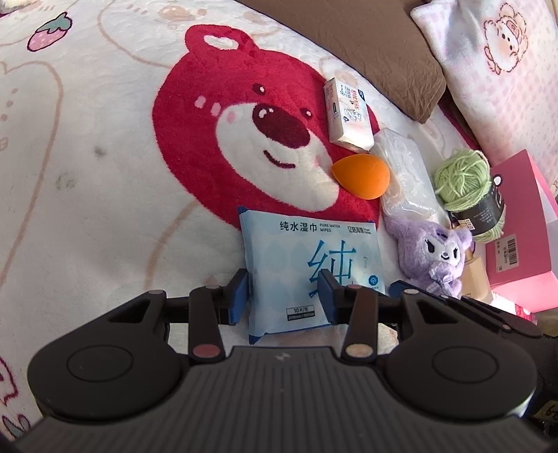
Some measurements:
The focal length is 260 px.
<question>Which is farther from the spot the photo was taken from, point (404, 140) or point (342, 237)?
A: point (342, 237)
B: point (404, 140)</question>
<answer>B: point (404, 140)</answer>
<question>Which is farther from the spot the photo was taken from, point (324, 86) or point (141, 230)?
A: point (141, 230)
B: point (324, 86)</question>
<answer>B: point (324, 86)</answer>
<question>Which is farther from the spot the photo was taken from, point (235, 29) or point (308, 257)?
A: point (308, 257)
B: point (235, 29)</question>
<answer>B: point (235, 29)</answer>
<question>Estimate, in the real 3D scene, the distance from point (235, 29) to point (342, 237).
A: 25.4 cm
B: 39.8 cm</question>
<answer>A: 25.4 cm</answer>
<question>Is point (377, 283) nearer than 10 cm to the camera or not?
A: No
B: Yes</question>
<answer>A: No</answer>
